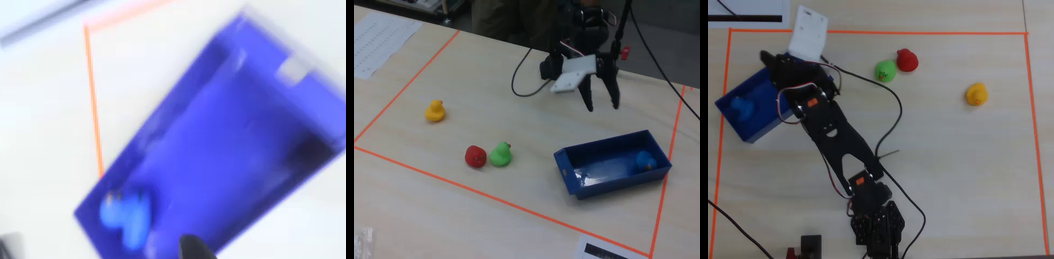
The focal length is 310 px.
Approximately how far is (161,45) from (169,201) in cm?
14.5

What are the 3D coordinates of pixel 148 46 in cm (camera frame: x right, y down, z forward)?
(-2.4, -8.0, 30.5)

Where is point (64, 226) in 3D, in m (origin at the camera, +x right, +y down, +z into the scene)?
(-0.127, 0.114, 0.343)

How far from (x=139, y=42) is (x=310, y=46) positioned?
0.146 m

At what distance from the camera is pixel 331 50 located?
0.242 metres

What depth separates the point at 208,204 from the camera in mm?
267

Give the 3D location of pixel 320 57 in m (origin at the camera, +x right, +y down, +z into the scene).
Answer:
(0.102, -0.050, 0.244)

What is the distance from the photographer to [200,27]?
0.933 ft

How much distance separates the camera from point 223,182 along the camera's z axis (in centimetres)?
26.3

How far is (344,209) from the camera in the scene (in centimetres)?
23.5

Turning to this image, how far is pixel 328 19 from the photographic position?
0.803 ft

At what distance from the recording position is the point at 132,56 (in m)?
0.311

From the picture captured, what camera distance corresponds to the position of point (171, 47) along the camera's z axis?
0.295m

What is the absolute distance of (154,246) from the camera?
0.932 ft
